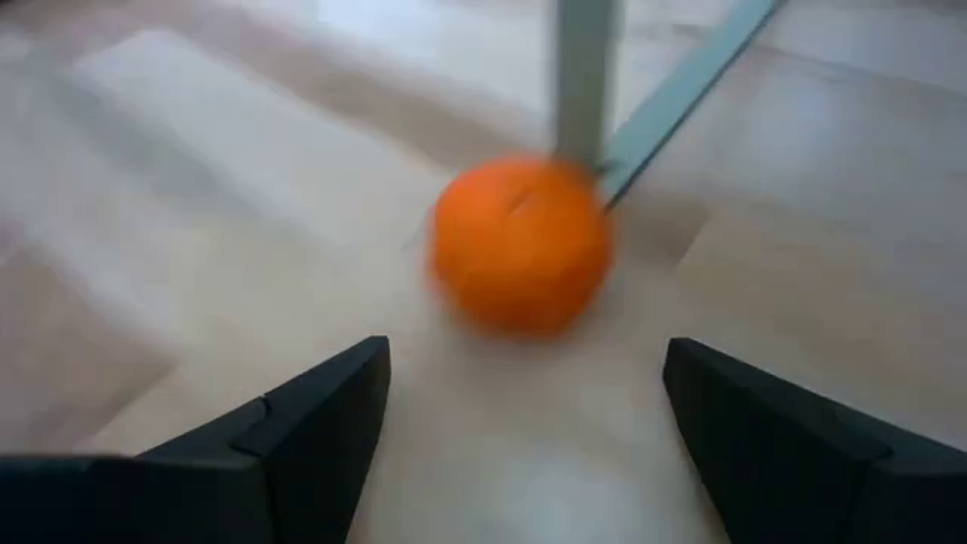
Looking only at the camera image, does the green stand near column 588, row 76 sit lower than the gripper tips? nope
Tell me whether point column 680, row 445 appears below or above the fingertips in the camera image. below
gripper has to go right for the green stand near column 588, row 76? yep
